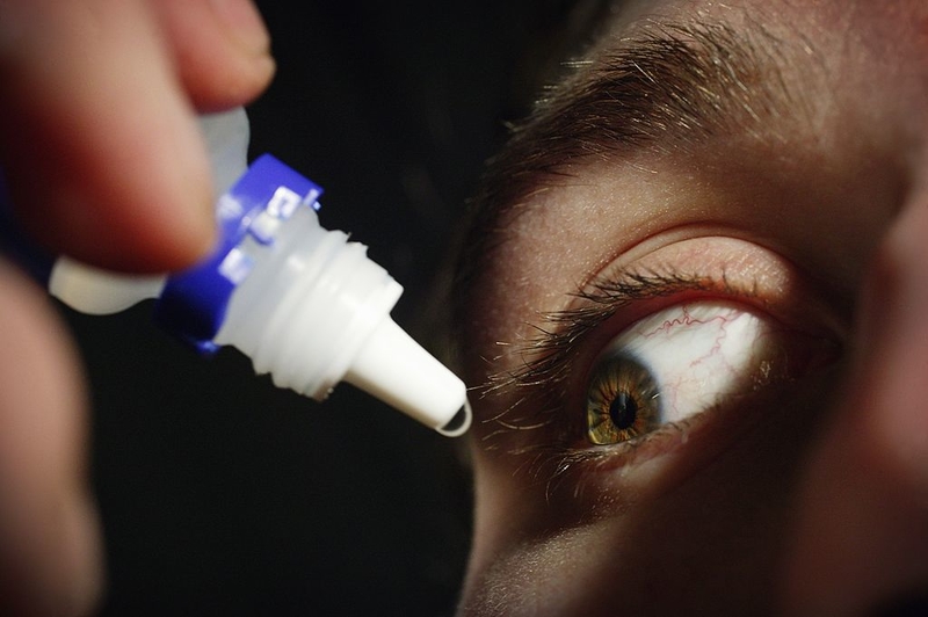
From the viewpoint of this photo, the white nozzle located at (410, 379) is 10 centimetres away.
